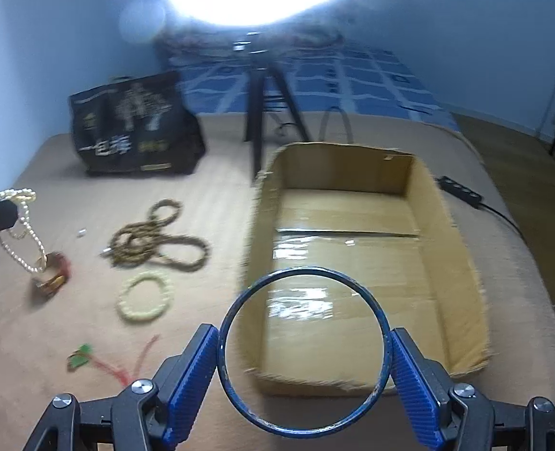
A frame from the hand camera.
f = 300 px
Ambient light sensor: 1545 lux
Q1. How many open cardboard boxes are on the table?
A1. There is one open cardboard box.

Q2. How far away does the open cardboard box at pixel <465, 254> sit from the point where this was shot (centimetres)? Round it.
A2. 21 centimeters

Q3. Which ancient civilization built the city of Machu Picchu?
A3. Machu Picchu was built by the Inca.

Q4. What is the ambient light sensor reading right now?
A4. The ambient light sensor reads 1545 lux.

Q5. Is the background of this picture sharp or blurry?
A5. Blurry

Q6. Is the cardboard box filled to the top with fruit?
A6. No, the cardboard box isn't filled with fruit.

